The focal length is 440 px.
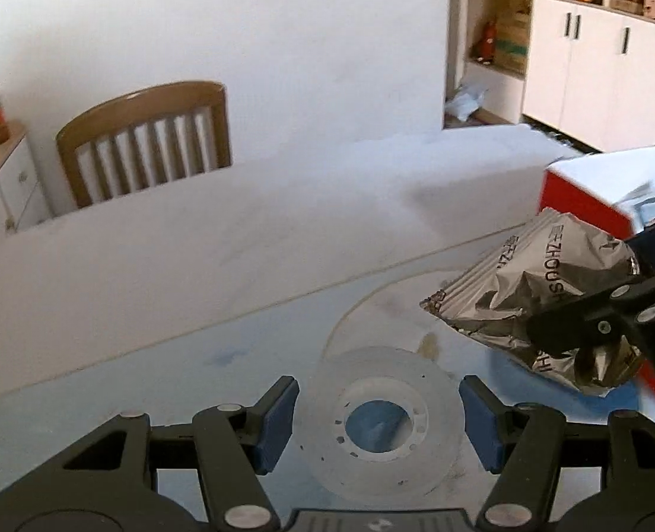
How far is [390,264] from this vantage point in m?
0.438

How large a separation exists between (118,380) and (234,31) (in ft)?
4.197

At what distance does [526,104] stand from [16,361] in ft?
10.104

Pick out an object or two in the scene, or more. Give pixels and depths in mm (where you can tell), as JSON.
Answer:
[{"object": "glass-topped table", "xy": [146, 359]}, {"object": "wooden chair", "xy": [146, 140]}, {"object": "open red box", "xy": [579, 193], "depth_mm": 300}]

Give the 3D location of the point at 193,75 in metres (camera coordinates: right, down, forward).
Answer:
(-0.451, -0.621, 1.314)

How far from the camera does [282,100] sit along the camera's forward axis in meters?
1.448

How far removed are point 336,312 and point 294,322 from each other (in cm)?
3.8

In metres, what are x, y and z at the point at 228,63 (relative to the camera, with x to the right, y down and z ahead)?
(-0.339, -0.665, 1.329)

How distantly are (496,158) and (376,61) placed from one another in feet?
3.280

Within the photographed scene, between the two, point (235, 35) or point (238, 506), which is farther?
point (235, 35)

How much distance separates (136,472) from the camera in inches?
2.79

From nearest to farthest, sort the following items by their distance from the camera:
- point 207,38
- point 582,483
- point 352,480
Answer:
point 352,480 < point 582,483 < point 207,38

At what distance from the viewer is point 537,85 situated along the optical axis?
8.137 feet

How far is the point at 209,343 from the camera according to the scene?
1.202 ft

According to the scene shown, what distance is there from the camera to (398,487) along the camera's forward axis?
0.120m

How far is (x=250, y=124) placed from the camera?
1459 mm

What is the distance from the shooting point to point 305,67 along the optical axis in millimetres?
1411
